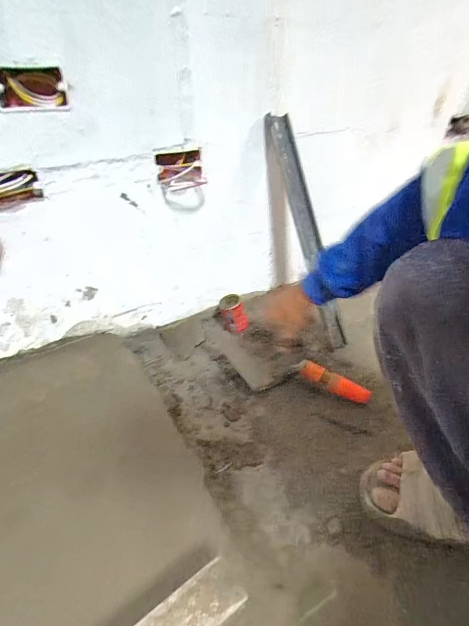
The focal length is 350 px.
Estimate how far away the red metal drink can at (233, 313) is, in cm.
85.2
